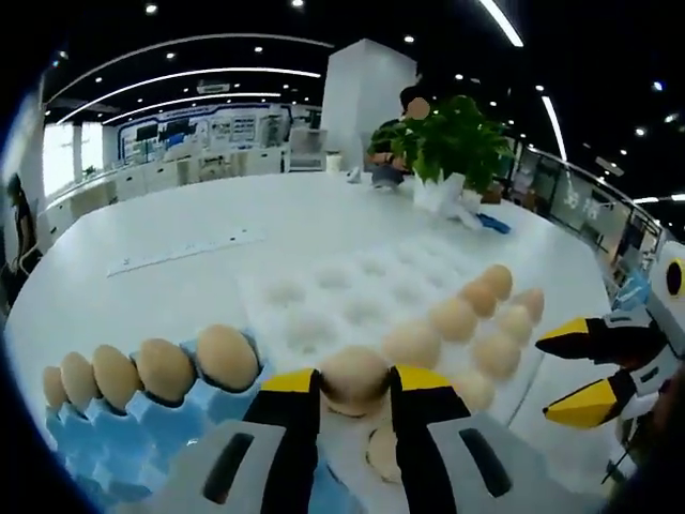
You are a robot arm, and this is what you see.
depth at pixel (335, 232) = 29 centimeters
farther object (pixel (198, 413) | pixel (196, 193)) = pixel (196, 193)
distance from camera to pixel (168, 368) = 9 centimeters
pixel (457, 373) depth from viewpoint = 12 centimeters
